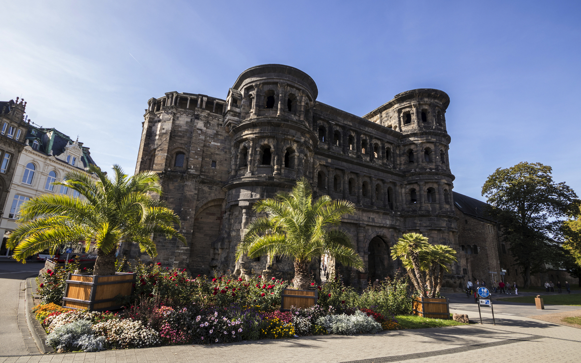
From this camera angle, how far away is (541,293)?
31.8 metres

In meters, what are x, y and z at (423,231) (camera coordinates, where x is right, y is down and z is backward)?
(12.39, 4.67, -27.11)

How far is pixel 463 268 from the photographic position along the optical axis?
27.7 m

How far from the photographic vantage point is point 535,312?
1680 cm

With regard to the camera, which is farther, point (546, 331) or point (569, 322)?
point (569, 322)

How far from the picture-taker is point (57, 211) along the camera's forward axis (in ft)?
32.1

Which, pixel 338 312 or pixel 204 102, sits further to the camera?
pixel 204 102

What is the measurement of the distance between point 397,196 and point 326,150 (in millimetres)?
9571

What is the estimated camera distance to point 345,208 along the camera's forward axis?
12.5m

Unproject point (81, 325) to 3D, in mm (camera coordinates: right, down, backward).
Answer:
(-5062, 3478, -7047)

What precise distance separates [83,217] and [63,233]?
2.46 feet

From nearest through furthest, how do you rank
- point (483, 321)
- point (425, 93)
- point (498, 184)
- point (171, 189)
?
point (483, 321), point (171, 189), point (425, 93), point (498, 184)

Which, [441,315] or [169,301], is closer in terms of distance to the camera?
[169,301]

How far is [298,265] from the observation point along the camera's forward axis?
11.7 metres

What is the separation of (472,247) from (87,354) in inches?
1505

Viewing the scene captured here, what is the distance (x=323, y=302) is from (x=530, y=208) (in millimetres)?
35780

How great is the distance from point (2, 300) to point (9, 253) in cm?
2999

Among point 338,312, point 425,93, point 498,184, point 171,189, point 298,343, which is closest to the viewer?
point 298,343

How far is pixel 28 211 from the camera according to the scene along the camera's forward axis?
367 inches

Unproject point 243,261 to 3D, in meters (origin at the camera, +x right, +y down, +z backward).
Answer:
(-2.88, 4.88, -17.72)

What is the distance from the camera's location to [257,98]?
21594 millimetres

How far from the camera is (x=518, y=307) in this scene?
19.2m

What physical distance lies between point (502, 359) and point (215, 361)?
7.41 metres
